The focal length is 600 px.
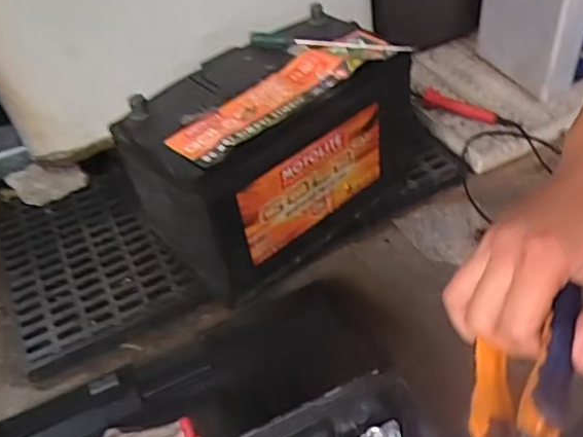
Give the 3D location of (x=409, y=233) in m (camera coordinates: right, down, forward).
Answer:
(0.153, 0.020, 0.772)

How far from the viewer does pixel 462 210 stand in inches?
30.77

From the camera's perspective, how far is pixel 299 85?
0.629 m

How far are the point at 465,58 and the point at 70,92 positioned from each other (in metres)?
0.603

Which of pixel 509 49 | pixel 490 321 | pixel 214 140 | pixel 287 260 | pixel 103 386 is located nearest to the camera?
pixel 490 321

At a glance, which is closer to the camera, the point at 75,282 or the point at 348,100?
the point at 348,100

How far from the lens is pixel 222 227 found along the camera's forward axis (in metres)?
0.594

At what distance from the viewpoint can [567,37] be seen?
0.808 m

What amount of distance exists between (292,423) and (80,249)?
0.413 metres

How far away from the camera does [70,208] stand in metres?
0.847

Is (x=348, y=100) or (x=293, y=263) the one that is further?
(x=293, y=263)

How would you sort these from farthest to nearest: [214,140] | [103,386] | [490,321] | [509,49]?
[509,49]
[103,386]
[214,140]
[490,321]

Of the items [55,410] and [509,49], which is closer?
[55,410]

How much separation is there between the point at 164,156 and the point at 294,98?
0.476 ft

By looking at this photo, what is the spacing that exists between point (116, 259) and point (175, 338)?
13.8cm

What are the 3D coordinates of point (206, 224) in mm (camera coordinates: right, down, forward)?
(-82, 6, 580)

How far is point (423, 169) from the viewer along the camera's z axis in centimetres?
81.7

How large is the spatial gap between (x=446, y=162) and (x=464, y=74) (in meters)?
0.199

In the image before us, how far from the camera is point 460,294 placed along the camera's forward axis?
14.84 inches

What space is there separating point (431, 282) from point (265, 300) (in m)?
0.206

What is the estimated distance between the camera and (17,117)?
0.756m

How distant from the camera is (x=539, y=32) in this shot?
2.671ft

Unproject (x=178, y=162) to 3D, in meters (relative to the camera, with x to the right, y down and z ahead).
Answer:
(-0.106, -0.052, 0.565)
